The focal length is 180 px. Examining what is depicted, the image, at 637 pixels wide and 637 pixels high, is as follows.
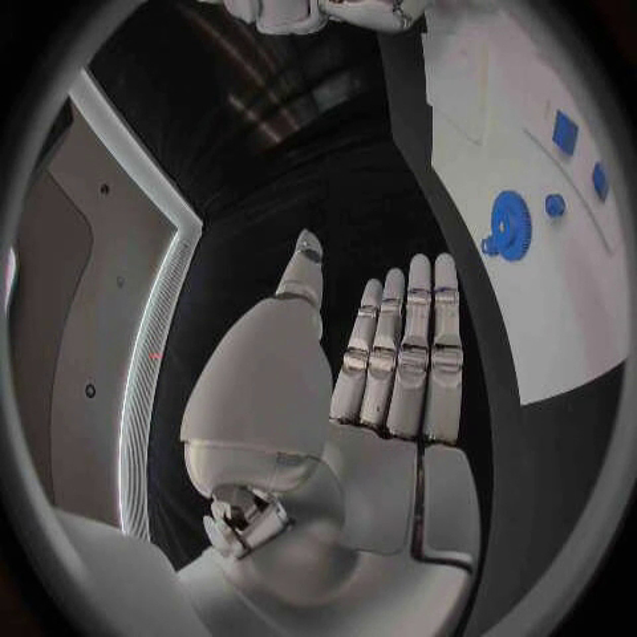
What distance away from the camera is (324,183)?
40.89 inches

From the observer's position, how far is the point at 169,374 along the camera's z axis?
1.29 m

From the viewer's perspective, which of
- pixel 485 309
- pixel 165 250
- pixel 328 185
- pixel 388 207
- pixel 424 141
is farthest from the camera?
pixel 165 250

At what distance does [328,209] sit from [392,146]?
1.812 feet

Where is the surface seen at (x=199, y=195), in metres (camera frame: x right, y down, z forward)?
(-1.314, -1.075, 1.538)

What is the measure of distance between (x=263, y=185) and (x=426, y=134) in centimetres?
146.5

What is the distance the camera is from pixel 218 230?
155.6 centimetres

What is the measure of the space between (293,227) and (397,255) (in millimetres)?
627

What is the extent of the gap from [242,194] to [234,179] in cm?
14.0

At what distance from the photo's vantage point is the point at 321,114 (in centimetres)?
89.1

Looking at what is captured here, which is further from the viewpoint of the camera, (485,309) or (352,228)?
(352,228)

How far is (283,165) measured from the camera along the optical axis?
3.980 feet

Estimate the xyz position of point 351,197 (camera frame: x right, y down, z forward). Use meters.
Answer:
(0.163, -0.543, 0.915)

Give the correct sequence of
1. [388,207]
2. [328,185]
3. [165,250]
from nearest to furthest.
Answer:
[388,207] → [328,185] → [165,250]

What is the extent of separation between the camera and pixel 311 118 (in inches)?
36.19

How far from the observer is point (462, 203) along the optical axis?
220mm

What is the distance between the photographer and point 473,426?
1.260 ft

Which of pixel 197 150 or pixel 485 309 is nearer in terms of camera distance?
pixel 485 309

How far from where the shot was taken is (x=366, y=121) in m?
0.87

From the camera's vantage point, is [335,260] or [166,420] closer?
[335,260]

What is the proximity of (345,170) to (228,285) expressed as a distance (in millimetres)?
996

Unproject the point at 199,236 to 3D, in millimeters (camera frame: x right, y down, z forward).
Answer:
(-1449, -792, 1805)

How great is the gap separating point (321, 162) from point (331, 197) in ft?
1.18
